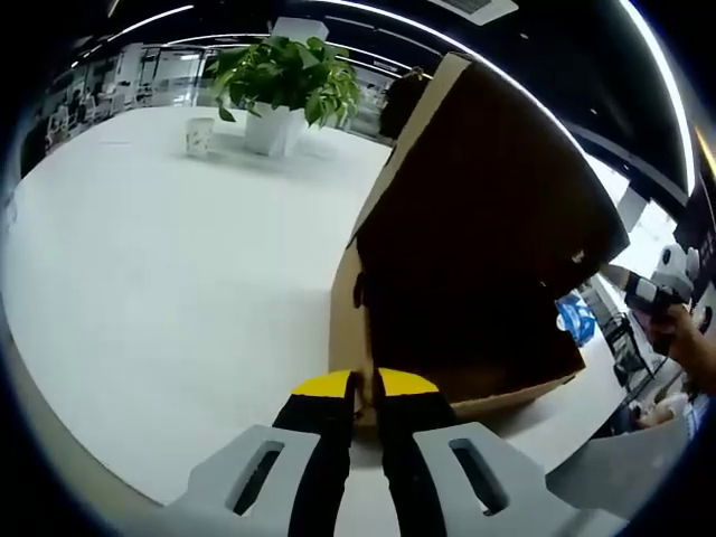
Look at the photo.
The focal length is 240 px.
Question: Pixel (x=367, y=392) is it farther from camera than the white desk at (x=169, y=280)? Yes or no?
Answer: no

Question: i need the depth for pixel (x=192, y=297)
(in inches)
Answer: 7.3

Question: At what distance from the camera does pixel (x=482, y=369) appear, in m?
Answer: 0.234

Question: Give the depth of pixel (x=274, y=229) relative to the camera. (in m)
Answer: 0.301

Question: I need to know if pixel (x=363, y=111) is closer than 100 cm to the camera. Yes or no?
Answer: no

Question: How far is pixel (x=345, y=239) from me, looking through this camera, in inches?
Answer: 13.4

